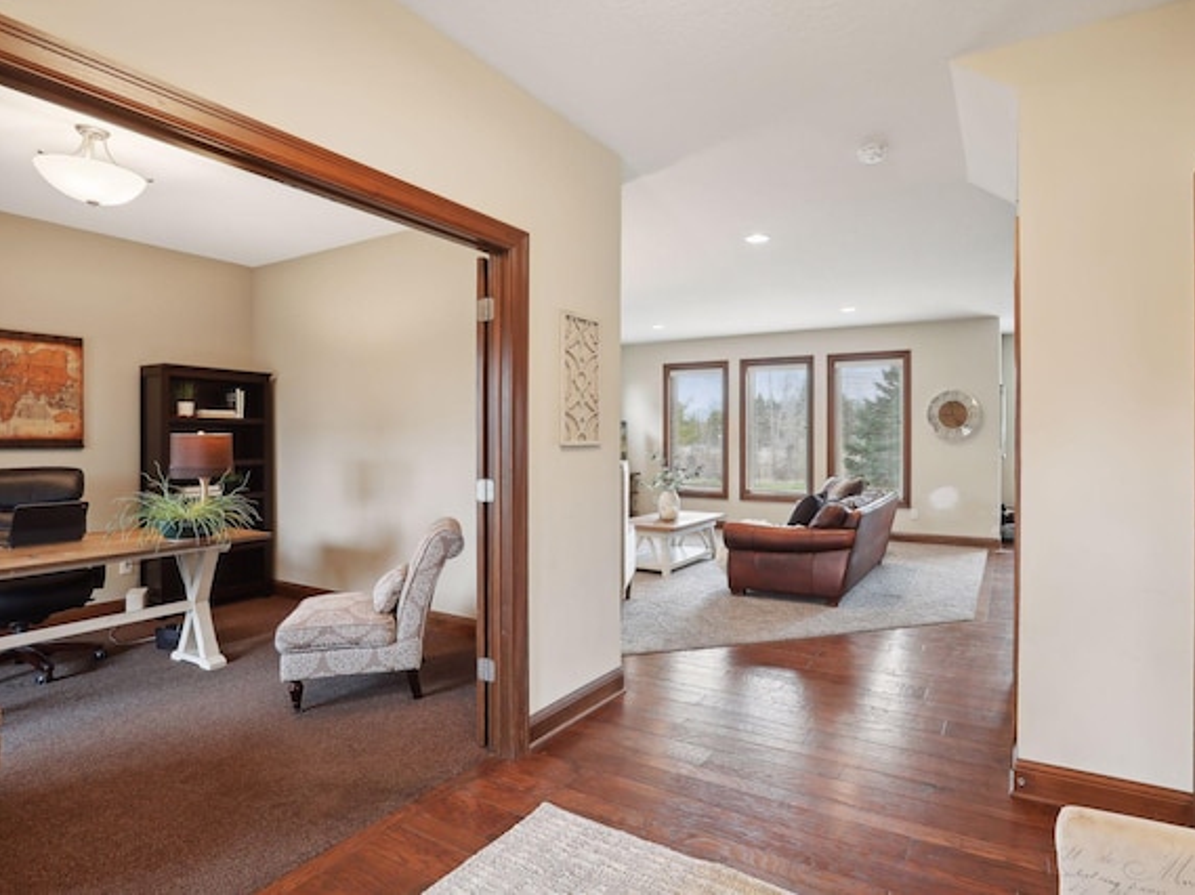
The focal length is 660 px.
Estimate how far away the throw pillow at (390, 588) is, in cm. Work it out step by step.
Endpoints: (401, 564), (384, 614)
True size ≈ 26.3 cm
Apparent size = √((401 - 384)² + (614 - 564)²) = 53 px
Depth = focal length · true size / apparent size = 660 · 26.3 / 53 = 327.5 cm
